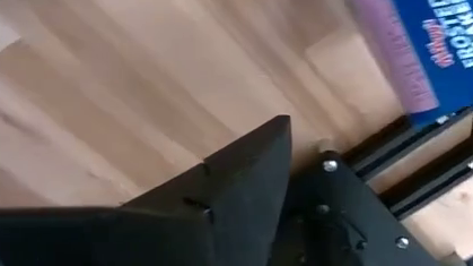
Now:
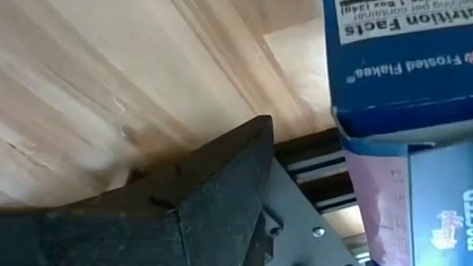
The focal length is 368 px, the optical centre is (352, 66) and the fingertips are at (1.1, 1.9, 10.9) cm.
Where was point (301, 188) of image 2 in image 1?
[376, 192]
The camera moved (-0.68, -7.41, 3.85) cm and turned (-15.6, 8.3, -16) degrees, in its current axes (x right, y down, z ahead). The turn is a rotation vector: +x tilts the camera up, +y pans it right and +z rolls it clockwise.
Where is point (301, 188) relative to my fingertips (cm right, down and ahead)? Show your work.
Same point in image 1: (376, 192)
Lens distortion: small
Without the rotation = (376, 192) rotated by (15.6, -8.3, 16) degrees = (303, 83)
Parallax in y = 83 - 188 = -105 px
Pixels from centre = 83 - 66 = 17 px
Depth = (focal length * move down - pixels from centre * move ahead) / parallax = (368 * (-7.41) - 17 * 3.85) / (-105) = (-2726.88 - 65.45) / (-105) = -2792.33 / (-105) = 26.6 cm
Right of the camera = (x - centre x) * depth / focal length = (301 - 352) * 26.6 / 368 = -3.7 cm
Down from the camera = (y - centre y) * depth / focal length = (188 - 66) * 26.6 / 368 = 8.8 cm
Offset = (right, down, depth) - fingertips = (-3.7, 8.8, 26.6) - (1.1, 1.9, 10.9) = (-4.8, 6.9, 15.7) cm
Between the fingers? no
